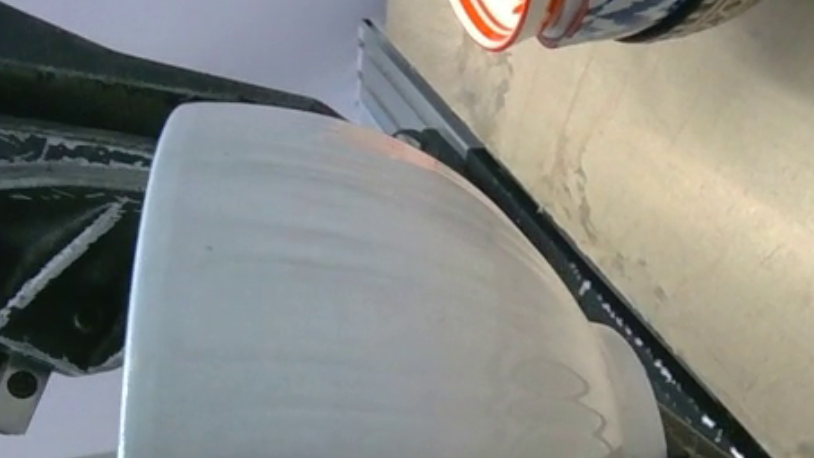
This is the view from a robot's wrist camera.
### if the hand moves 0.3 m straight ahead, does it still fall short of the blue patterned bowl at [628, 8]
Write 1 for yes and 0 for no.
0

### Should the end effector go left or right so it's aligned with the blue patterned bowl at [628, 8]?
Right.

